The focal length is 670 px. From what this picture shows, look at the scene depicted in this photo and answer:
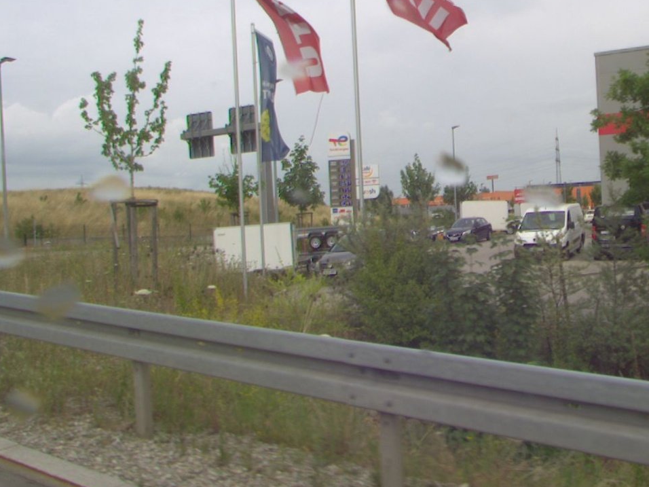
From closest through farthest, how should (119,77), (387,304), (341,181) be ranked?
(387,304), (119,77), (341,181)

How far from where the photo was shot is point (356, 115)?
13815mm

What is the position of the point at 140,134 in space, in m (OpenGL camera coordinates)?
(-3.40, 2.00, -13.47)

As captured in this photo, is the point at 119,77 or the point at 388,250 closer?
the point at 388,250

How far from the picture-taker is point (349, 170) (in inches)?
1533

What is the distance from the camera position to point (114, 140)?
13283 millimetres

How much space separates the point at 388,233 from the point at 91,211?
5129cm

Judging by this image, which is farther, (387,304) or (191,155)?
(191,155)

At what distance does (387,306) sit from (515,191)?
50589 millimetres

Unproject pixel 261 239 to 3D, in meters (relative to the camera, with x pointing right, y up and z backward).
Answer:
(-2.01, 0.16, -23.26)

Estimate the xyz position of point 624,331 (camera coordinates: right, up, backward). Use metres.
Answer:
(4.45, -1.28, -9.37)

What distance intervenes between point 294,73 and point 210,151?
31379 millimetres

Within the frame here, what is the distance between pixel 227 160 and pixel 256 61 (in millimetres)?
8984

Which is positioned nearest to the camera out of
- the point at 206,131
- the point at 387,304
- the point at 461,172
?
the point at 387,304

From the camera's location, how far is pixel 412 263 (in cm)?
1075

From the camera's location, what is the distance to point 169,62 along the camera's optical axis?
44.2ft

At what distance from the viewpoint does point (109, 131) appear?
13408 mm

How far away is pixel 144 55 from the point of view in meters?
13.5

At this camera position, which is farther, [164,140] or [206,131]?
[206,131]

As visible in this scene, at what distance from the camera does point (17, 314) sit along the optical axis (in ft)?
18.5

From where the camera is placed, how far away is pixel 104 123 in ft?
43.0

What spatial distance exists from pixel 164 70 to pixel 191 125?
1445 inches

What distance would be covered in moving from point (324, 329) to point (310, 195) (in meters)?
22.7
